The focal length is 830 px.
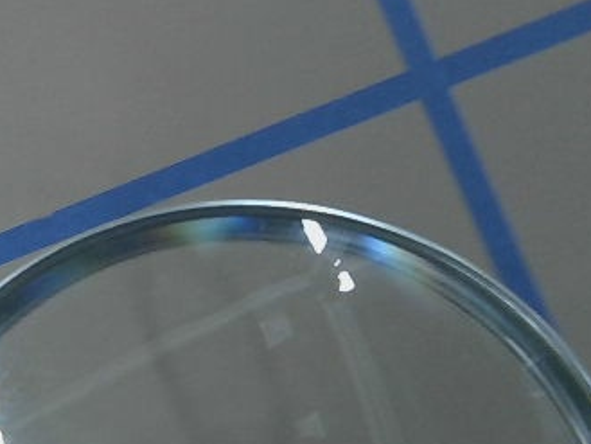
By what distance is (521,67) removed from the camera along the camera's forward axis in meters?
0.282

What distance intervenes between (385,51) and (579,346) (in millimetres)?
113

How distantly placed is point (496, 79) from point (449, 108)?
0.057ft

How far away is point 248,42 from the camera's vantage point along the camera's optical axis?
10.89 inches

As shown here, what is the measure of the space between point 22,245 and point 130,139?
5.0 cm

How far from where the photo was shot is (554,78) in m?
0.282

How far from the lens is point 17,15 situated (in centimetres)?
27.2

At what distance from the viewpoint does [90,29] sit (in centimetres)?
27.3

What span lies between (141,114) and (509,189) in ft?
0.399

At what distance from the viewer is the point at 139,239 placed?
21.3 centimetres

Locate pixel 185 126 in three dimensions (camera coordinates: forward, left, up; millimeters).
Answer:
(274, 36, 31)

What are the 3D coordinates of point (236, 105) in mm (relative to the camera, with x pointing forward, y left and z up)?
(275, 20, 38)

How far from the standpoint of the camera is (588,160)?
281mm

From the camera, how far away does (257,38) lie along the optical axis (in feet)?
0.908

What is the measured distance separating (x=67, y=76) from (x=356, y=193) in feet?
0.338

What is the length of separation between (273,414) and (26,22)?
0.497ft

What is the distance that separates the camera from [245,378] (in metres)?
0.246

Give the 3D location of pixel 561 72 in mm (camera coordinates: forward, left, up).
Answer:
(283, -84, 48)
